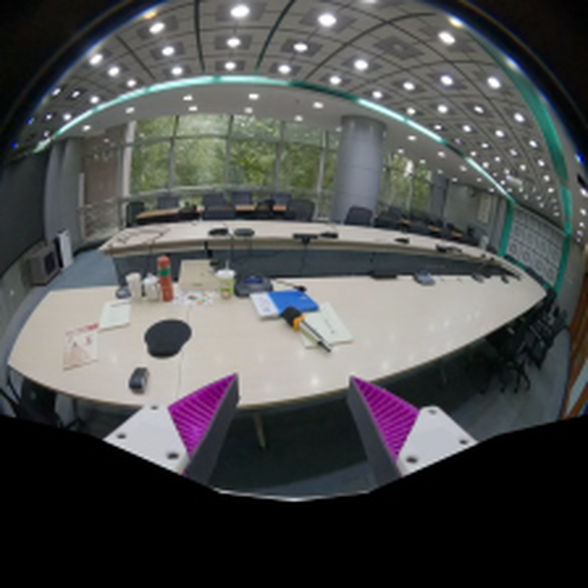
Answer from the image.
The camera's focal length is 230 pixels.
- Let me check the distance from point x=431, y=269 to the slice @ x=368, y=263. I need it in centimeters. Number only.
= Not in this picture
